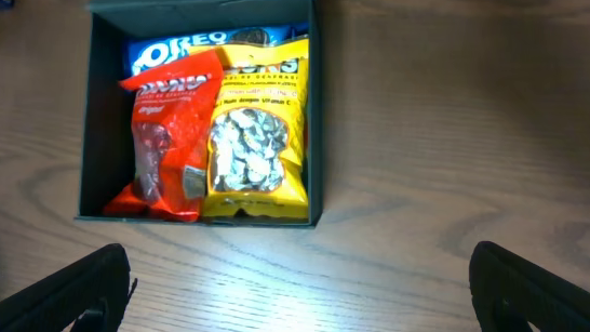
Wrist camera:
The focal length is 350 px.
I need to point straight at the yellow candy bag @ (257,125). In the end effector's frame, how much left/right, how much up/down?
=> 0.032 m to the left / 0.039 m down.
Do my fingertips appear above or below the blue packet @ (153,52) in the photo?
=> Below.
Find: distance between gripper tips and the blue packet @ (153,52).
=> Approx. 0.295 m.
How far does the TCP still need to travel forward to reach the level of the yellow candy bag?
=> Approx. 0.203 m.
